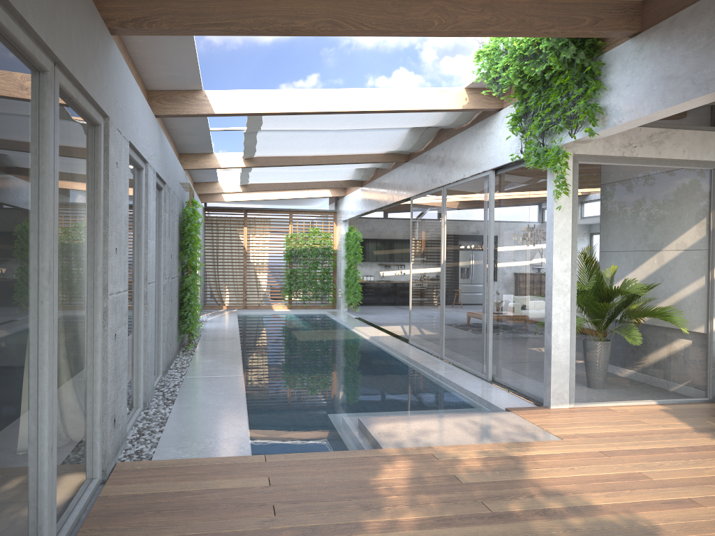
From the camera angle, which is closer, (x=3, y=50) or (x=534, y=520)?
(x=3, y=50)

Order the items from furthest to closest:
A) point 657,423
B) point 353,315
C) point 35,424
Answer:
1. point 353,315
2. point 657,423
3. point 35,424

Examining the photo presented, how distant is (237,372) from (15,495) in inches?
224

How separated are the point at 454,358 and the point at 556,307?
304cm

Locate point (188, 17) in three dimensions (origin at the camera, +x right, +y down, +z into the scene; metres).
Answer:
(-1.19, -1.77, 4.37)

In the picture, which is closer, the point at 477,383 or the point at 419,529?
the point at 419,529

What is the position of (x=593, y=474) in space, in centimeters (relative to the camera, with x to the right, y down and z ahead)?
(170, 148, 444)

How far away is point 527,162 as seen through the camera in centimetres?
685

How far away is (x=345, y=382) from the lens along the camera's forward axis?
8102 mm

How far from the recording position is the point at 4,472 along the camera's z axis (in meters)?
2.52

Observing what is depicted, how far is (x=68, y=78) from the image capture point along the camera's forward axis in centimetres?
329

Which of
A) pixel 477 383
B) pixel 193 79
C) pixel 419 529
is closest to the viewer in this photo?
pixel 419 529

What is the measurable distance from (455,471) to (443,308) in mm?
5367

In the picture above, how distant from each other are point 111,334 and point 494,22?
3709 mm

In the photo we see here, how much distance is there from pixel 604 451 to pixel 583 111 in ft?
9.65

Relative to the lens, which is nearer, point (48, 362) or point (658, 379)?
point (48, 362)

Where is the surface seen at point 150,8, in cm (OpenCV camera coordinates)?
(-144, -181, 432)

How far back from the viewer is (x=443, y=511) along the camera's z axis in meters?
3.74

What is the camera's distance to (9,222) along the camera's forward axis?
8.37 feet

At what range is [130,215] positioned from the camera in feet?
18.4

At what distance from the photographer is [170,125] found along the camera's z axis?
8626 millimetres

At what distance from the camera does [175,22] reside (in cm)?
435

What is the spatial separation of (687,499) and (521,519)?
3.97ft
